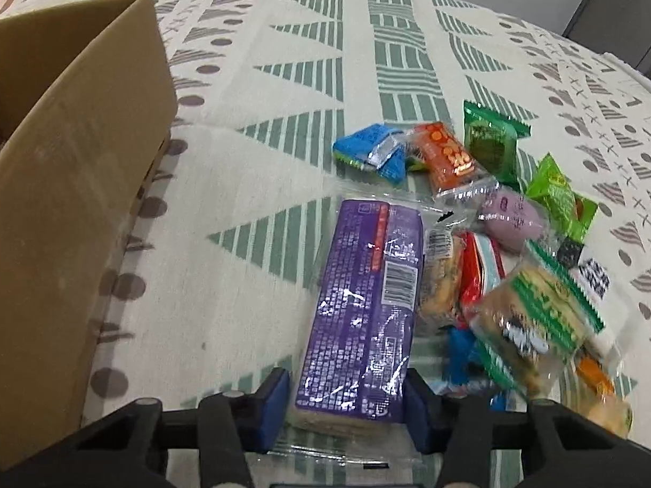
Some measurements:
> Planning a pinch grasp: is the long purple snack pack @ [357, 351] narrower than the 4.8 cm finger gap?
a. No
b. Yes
b
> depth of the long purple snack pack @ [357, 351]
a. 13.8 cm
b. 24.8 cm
a
